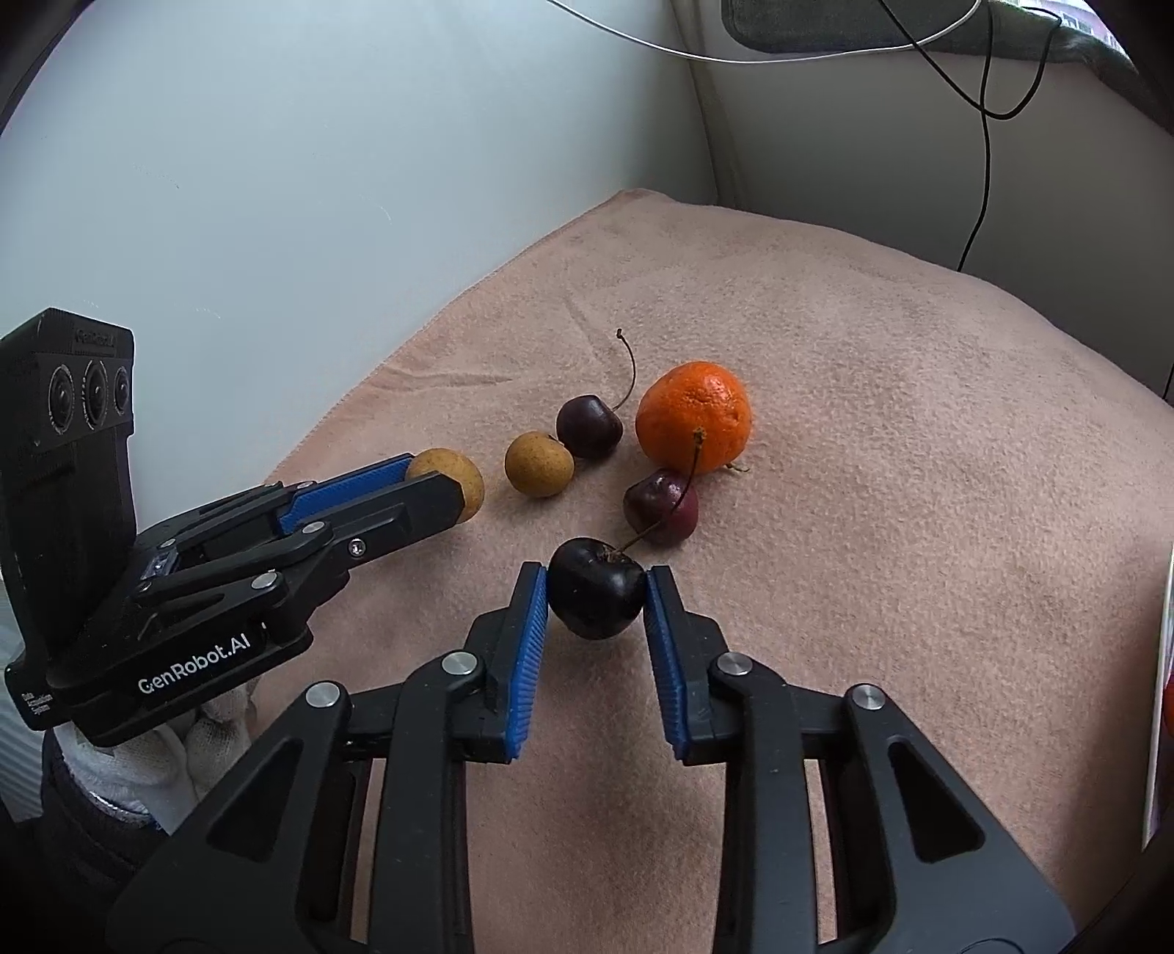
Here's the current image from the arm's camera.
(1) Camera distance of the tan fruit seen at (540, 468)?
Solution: 16 cm
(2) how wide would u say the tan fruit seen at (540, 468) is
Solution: 3 cm
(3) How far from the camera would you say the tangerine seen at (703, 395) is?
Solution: 14 cm
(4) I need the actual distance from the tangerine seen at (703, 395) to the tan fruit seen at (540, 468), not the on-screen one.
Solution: 6 cm
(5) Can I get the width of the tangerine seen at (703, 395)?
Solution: 4 cm
